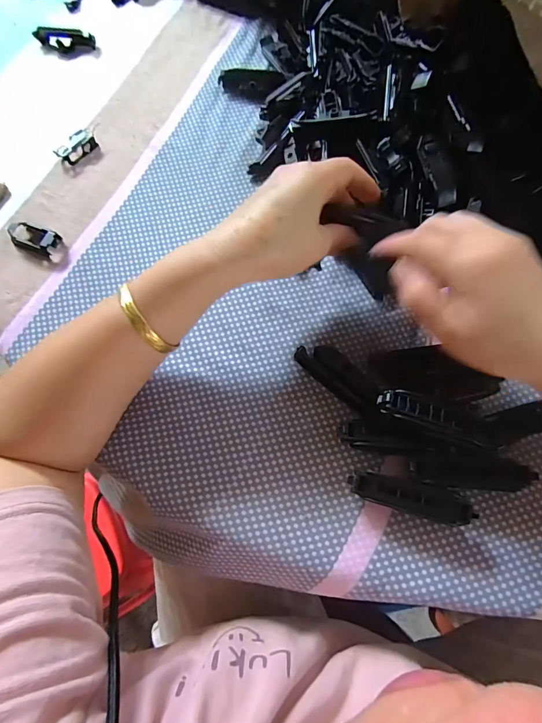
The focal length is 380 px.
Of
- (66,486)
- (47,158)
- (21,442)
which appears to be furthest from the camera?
(47,158)

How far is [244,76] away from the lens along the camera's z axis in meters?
0.386

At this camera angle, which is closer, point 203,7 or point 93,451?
point 93,451

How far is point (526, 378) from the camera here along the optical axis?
212mm

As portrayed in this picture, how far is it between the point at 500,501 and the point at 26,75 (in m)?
0.627

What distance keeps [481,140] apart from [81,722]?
0.435 meters

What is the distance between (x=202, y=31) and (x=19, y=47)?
0.220m

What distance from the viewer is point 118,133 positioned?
38.5 cm

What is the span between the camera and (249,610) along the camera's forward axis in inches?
14.27

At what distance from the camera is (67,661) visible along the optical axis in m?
0.174

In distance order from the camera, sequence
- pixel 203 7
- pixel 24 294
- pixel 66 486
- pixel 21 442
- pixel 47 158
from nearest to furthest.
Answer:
pixel 21 442 < pixel 66 486 < pixel 24 294 < pixel 47 158 < pixel 203 7

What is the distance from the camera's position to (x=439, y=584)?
250mm

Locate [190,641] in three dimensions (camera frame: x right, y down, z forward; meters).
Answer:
(-0.061, 0.212, 0.287)

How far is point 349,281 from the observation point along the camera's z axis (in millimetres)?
322

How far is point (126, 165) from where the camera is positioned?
0.373m

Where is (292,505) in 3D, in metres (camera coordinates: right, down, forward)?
(0.015, 0.103, 0.269)

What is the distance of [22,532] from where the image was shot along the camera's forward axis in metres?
0.203

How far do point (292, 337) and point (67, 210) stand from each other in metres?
0.246

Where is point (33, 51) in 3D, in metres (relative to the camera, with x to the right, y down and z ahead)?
(-0.278, -0.363, 0.435)

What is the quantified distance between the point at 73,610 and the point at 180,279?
0.599 ft

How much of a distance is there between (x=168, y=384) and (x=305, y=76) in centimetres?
32.8

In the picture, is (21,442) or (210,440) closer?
(21,442)

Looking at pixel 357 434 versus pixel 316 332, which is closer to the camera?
pixel 357 434
